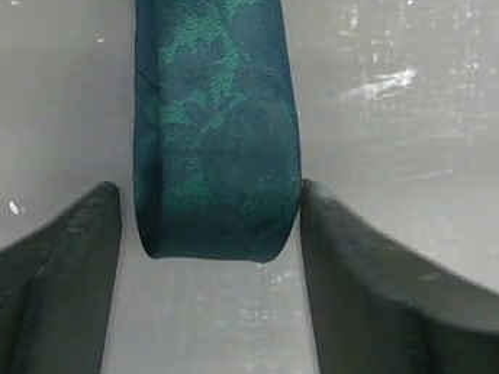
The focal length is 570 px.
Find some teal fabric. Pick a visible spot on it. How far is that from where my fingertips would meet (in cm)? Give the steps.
Where the fingertips would meet: pixel (208, 197), depth ~ 14.9 cm
Teal fabric: pixel (215, 136), depth ~ 12.5 cm
Ahead = object depth - fingertip depth = 12.5 - 14.9 = -2.4 cm
Right of the fingertips ~ 0.1 cm
Down from the fingertips ~ -1.6 cm
Straight-line distance = sqrt(ahead**2 + right**2 + down**2) = sqrt((-2.4)**2 + 0.1**2 + (-1.6)**2) = 2.9 cm
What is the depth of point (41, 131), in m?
0.174
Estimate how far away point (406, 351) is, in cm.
6.8
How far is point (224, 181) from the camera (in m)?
0.126
